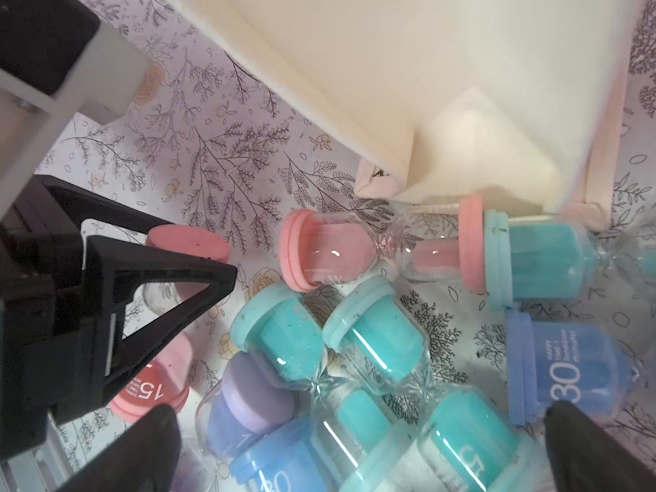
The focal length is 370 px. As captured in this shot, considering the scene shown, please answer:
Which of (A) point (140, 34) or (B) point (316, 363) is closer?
(B) point (316, 363)

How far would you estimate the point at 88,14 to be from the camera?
0.118 m

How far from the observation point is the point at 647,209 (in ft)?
0.540

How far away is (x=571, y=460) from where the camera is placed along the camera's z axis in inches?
3.30

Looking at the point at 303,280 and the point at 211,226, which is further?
the point at 211,226

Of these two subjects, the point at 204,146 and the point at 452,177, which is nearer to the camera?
the point at 452,177

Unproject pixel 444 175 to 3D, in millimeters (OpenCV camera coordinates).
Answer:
(62, -35, 189)

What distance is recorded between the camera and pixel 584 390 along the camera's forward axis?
5.32 inches

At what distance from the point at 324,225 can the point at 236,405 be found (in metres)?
0.097

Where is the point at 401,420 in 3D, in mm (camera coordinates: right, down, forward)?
(35, 76, 179)

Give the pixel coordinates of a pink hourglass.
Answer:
(188, 241)

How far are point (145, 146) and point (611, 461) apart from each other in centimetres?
34.9

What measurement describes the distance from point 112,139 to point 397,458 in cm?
33.6

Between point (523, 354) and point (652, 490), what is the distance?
0.270 ft

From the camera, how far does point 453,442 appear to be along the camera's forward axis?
156mm

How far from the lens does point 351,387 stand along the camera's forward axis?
7.58 inches

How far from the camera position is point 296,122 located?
0.262 meters

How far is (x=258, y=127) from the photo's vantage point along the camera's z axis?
0.275 m
